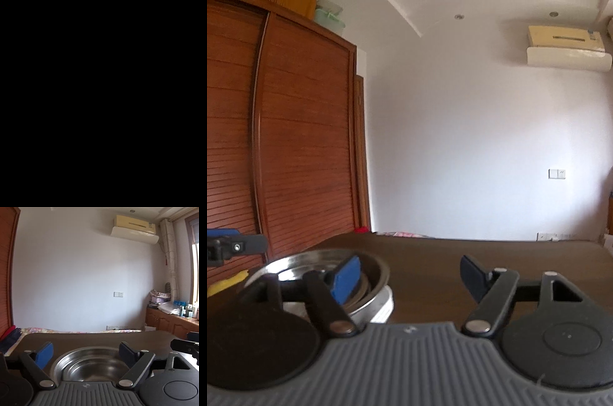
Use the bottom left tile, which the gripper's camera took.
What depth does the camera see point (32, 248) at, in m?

Around 1.877 m.

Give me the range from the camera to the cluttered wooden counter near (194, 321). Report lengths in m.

Around 1.315 m.

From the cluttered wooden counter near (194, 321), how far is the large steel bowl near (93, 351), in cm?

Around 156.4 cm.

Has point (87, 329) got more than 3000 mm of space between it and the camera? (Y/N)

N.

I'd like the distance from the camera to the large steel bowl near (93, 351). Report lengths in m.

Around 0.249 m.

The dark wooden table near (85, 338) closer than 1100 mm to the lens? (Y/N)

Y.

